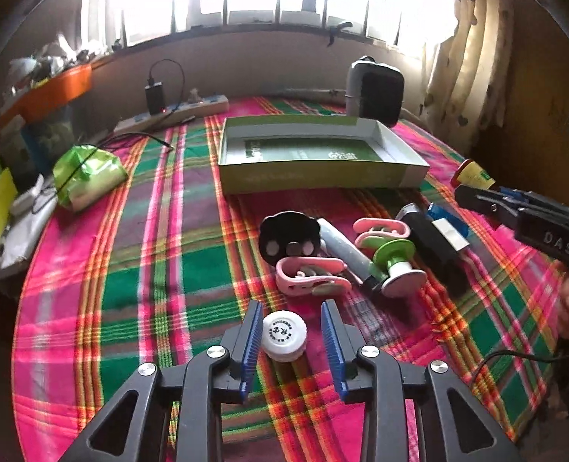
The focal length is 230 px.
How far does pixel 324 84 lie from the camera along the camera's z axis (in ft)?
1.955

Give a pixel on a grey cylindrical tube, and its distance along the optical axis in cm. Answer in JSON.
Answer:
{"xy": [345, 249], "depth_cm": 17.2}

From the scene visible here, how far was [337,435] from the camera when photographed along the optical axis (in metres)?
0.089

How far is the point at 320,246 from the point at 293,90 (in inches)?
19.70

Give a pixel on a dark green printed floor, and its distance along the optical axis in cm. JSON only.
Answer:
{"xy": [309, 150], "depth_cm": 30.0}

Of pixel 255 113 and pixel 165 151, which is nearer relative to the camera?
pixel 165 151

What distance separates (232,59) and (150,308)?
61.8 centimetres

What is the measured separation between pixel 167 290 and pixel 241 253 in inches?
2.54

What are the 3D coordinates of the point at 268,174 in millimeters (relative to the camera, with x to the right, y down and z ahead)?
(-15, -53, 217)

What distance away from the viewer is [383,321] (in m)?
0.140

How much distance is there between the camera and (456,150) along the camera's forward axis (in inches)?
30.65

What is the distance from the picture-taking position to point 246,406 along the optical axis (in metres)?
0.101

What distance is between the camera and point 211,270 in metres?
0.166

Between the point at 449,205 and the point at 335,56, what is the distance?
575 mm

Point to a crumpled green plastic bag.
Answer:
(88, 175)

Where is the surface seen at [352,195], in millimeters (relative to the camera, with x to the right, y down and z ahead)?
(72, -38, 237)

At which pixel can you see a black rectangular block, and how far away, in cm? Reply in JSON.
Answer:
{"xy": [434, 243], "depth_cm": 16.3}

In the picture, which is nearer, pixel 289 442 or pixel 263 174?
pixel 289 442

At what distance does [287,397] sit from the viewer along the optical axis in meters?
0.106

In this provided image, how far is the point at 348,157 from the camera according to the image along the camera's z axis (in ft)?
0.967

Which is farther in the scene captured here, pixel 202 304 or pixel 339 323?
pixel 202 304
